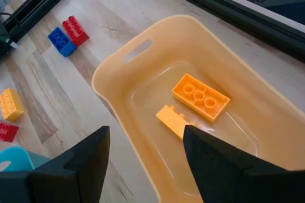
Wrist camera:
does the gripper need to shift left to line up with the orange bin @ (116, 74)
Yes
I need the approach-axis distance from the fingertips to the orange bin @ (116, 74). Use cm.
~14.7 centimeters
